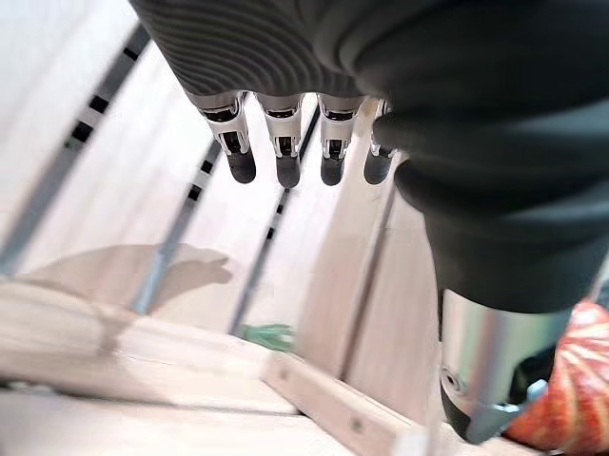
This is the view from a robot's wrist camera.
I need to know which is nearer the camera, the point at (140, 193) or the point at (198, 403). Format: JSON
Answer: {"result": "point at (198, 403)"}
Could you estimate how far the point at (324, 45) is from the camera? Answer in centimetres. Format: JSON
Answer: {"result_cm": 6.1}
What's the range from the camera to the point at (319, 315)? Answer in centimetres. Format: JSON
Answer: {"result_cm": 26.7}
Depth reading at the point at (430, 286)? Answer in centimetres. Format: JSON
Answer: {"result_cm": 20.7}
What's the camera's distance to the point at (92, 288)? Answer in centimetres. Format: JSON
Answer: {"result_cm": 18.3}
How far is the point at (36, 58) from where the picture was taken? Answer in centimetres. Format: JSON
Answer: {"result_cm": 16.1}
distance from the point at (92, 288) to the point at (430, 286)? Answer in centimetres. Format: JSON
Answer: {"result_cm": 21.8}
